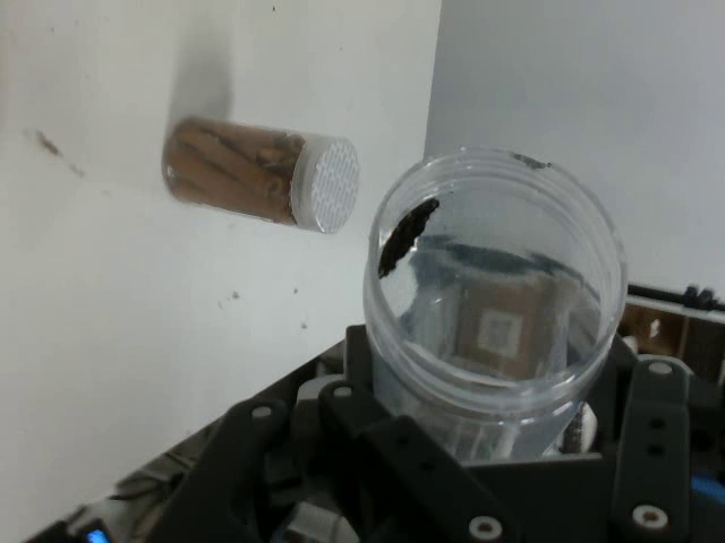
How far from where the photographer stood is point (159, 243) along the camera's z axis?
0.483 meters

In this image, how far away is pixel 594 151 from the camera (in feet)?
3.646

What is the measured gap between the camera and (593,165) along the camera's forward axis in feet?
3.675

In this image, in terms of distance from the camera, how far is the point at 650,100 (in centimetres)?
105.0

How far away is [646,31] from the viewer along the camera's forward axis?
3.348 feet

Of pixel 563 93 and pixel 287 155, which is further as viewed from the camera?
pixel 563 93

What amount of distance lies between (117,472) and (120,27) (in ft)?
0.982

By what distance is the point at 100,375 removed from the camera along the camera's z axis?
457 mm

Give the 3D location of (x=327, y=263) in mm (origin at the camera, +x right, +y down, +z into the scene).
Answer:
(-38, -9, 718)

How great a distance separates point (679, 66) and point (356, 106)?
22.89 inches

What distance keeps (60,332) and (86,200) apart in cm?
8.2

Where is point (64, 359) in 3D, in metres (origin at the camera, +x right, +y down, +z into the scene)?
(-0.185, 0.054, 0.427)

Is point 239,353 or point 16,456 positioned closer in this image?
point 16,456

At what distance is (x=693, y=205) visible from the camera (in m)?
1.078

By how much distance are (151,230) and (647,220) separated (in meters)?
0.885

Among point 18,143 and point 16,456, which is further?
point 16,456

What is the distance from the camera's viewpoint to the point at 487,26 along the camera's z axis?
1111mm

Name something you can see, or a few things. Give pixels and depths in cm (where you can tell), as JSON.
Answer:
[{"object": "jar", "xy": [500, 282]}, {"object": "white lid", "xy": [331, 186], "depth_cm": 44.0}]
